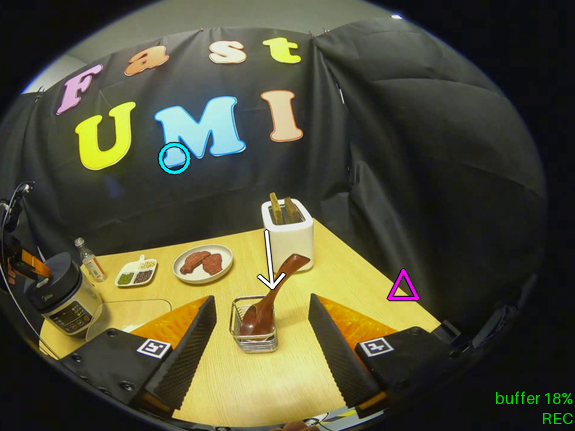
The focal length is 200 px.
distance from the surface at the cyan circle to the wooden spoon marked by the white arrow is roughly 65 centimeters
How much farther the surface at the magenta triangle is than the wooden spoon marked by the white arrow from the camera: 42 centimeters.
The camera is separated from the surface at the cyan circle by 62 centimeters.
